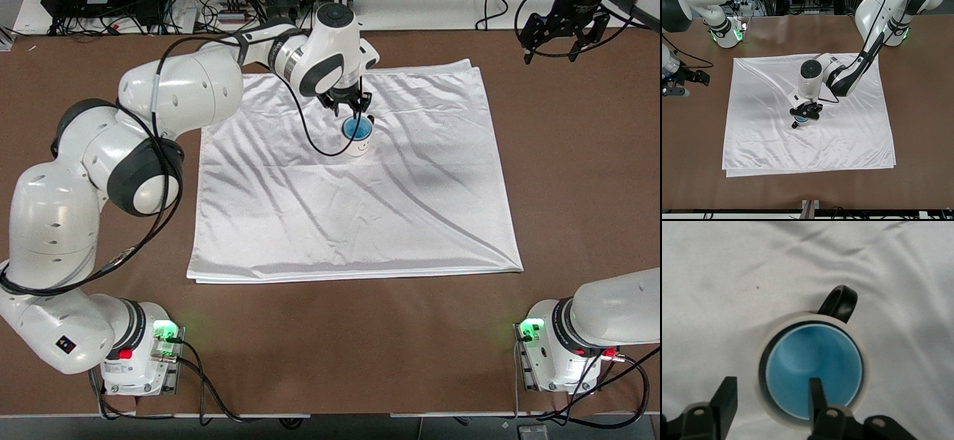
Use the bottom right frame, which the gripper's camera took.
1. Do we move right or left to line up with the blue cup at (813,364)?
Right.
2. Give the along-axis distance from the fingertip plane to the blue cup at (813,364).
Roughly 10.0 cm.
